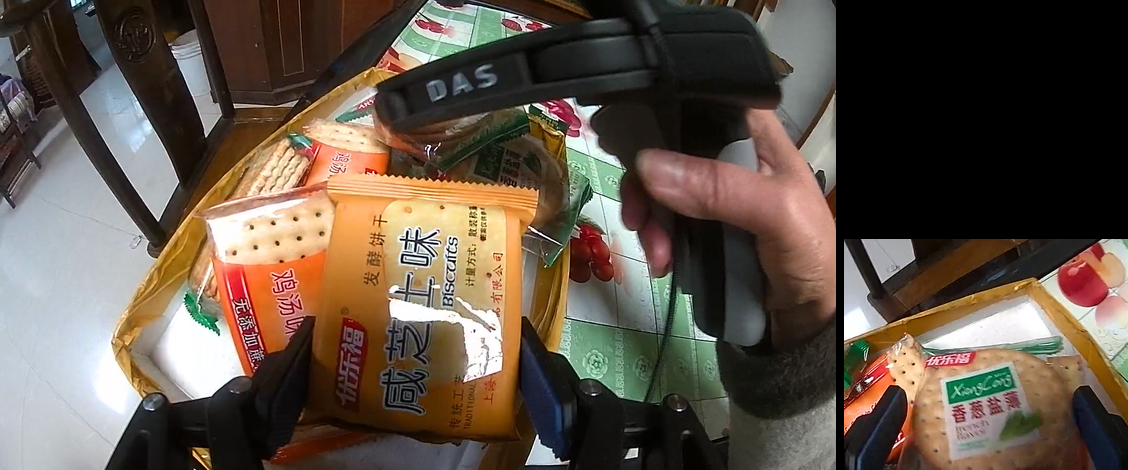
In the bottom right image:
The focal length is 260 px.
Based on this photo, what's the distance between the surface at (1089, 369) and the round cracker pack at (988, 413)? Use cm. ~8.9 centimeters
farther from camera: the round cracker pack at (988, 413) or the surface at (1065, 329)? the surface at (1065, 329)
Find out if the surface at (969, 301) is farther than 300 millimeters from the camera nope
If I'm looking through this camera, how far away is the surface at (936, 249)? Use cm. ~60.1 centimeters
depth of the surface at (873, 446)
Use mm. ~80 millimeters
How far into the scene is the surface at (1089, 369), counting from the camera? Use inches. ~6.6 inches
